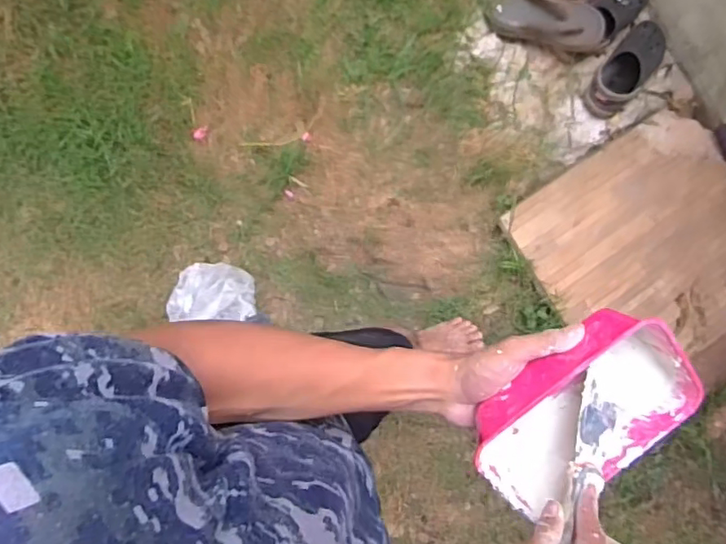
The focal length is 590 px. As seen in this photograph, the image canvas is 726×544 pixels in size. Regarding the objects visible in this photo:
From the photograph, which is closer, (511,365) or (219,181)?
(511,365)

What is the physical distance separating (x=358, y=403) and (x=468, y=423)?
0.089 m

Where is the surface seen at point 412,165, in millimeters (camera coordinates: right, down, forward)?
(118, -243, 1341)

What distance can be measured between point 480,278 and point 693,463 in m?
0.672

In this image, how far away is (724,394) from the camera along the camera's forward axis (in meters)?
1.306

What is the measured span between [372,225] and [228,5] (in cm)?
58.5

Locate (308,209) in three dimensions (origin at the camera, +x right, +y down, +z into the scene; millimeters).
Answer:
(-116, -140, 1357)

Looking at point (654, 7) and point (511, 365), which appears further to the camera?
point (654, 7)

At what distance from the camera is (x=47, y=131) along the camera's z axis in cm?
135.3

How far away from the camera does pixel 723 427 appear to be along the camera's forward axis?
130.4cm

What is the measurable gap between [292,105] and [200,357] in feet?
3.350

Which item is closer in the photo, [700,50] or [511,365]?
[511,365]

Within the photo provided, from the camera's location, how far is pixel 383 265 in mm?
1343

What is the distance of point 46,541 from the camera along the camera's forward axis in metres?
0.155

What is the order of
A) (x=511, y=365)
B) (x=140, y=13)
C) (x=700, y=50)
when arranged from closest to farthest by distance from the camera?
(x=511, y=365) < (x=700, y=50) < (x=140, y=13)

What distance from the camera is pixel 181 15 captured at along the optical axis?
1.371m

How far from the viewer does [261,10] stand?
1.386 m

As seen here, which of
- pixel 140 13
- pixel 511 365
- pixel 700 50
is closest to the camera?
pixel 511 365

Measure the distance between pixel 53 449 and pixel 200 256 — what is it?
4.013ft

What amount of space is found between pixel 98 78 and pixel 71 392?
1.305 meters

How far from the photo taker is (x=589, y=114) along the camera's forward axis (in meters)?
1.341

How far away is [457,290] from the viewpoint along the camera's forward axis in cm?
132.9

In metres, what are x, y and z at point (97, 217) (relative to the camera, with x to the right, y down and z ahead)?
(-0.559, -0.118, 1.364)
